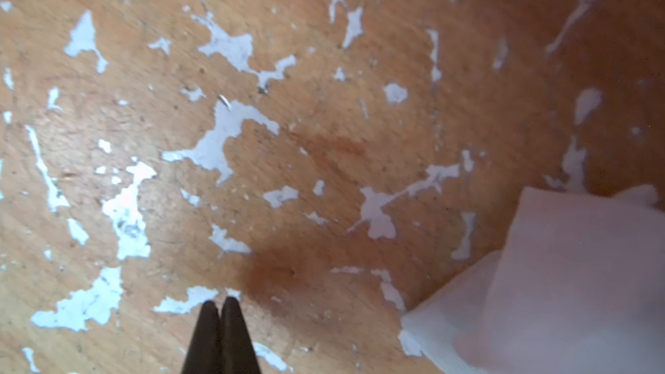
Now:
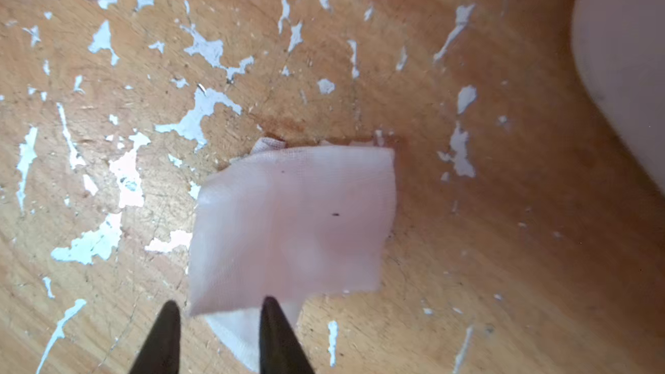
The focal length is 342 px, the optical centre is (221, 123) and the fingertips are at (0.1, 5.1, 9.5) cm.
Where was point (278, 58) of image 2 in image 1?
[329, 57]
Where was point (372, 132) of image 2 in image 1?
[457, 154]
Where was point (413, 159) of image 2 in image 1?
[511, 187]
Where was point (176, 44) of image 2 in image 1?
[186, 42]
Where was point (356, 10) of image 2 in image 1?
out of view
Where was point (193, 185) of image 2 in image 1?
[215, 229]
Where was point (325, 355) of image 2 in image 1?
out of view
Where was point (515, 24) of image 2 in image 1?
[662, 1]
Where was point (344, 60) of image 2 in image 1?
[421, 57]
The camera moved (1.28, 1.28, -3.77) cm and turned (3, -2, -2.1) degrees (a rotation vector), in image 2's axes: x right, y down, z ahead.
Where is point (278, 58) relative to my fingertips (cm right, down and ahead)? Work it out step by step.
Match in image 1: (329, 57)
Lens distortion: small
Without the rotation = (329, 57) rotated by (-3, 2, 2.1) degrees = (343, 79)
Parallax in x = 343 − 278 = 65 px
Pixels from centre = 343 − 221 = 122 px
Depth = (focal length × move right − pixels from centre × move ahead) ÷ parallax = (342 × 1.28 − 122 × (-3.77)) ÷ 65 = (437.76 − (-459.94)) ÷ 65 = 897.7 ÷ 65 = 13.8 cm
Right of the camera ≈ 2.3 cm
Down from the camera ≈ -2.4 cm
From the fingertips = (right, down, depth) − fingertips = (2.3, -2.4, 13.8) − (0.1, 5.1, 9.5) = (2.2, -7.5, 4.3) cm
If I closed now, would that point be between the fingertips? no
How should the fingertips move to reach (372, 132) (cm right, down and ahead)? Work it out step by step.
Match in image 1: (457, 154)
Lens distortion: small
Without the rotation = (457, 154) rotated by (-3, 2, 2.1) degrees = (475, 182)
Parallax in x = 475 − 372 = 103 px
Pixels from centre = 475 − 221 = 254 px
Depth = (focal length × move right − pixels from centre × move ahead) ÷ parallax = (342 × 1.28 − 254 × (-3.77)) ÷ 103 = (437.76 − (-957.58)) ÷ 103 = 1395.34 ÷ 103 = 13.5 cm
Right of the camera = (x − centre x) × depth ÷ focal length = (372 − 221) × 13.5 ÷ 342 = 6.0 cm
Down from the camera = (y − centre y) × depth ÷ focal length = (132 − 123) × 13.5 ÷ 342 = 0.4 cm
From the fingertips = (right, down, depth) − fingertips = (6.0, 0.4, 13.5) − (0.1, 5.1, 9.5) = (5.9, -4.7, 4.0) cm
If I closed now, would that point be between the fingertips? no
